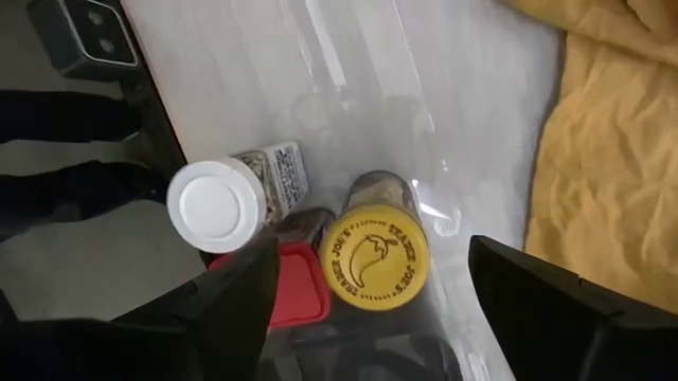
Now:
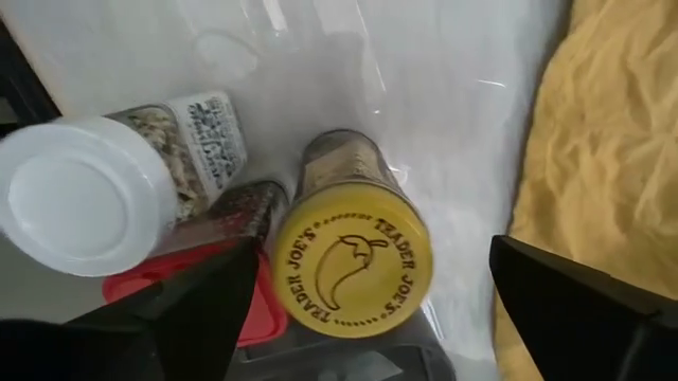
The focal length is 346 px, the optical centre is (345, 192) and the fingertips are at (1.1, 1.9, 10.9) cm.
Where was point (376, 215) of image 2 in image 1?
[389, 222]
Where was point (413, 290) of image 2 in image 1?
[414, 276]
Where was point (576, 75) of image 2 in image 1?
[572, 132]
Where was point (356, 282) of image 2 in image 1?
[376, 267]
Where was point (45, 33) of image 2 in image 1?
[183, 99]
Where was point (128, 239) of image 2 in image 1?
[238, 230]
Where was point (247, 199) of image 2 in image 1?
[306, 220]
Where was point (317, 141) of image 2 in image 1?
[360, 179]
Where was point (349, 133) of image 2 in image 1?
[384, 174]
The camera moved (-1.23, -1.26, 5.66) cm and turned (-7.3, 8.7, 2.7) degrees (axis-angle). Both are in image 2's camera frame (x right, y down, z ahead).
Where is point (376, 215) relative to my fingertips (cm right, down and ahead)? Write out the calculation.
Match in image 1: (389, 222)
Lens distortion: small
With the camera's turn undone = (389, 222) rotated by (7.3, -8.7, -2.7) degrees = (336, 177)
Shift in x = 336 - 376 = -40 px
Pixels from centre = 336 - 345 = -9 px
Depth = (focal length * move right - pixels from centre * move ahead) / shift = (346 * (-1.23) - (-9) * 5.66) / (-40) = (-425.58 - (-50.94)) / (-40) = -374.64 / (-40) = 9.4 cm
Right of the camera = (x - centre x) * depth / focal length = (376 - 345) * 9.4 / 346 = 0.8 cm
Down from the camera = (y - centre y) * depth / focal length = (215 - 192) * 9.4 / 346 = 0.6 cm
Offset = (right, down, depth) - fingertips = (0.8, 0.6, 9.4) - (1.1, 1.9, 10.9) = (-0.3, -1.3, -1.5) cm
Between the fingers? maybe
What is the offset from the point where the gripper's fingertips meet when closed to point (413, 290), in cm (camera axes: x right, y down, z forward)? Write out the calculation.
Match in image 1: (414, 276)
Lens distortion: small
With the camera's turn undone = (414, 276) rotated by (7.3, -8.7, -2.7) degrees = (362, 227)
Shift in y = 227 - 290 = -63 px
Pixels from centre = 227 - 192 = 35 px
Depth = (focal length * move down - pixels from centre * move ahead) / shift = (346 * (-1.26) - 35 * 5.66) / (-63) = (-435.96 - 198.1) / (-63) = -634.06 / (-63) = 10.1 cm
Right of the camera = (x - centre x) * depth / focal length = (413 - 345) * 10.1 / 346 = 2.0 cm
Down from the camera = (y - centre y) * depth / focal length = (290 - 192) * 10.1 / 346 = 2.9 cm
Offset = (right, down, depth) - fingertips = (2.0, 2.9, 10.1) - (1.1, 1.9, 10.9) = (0.9, 1.0, -0.8) cm
Between the fingers? yes
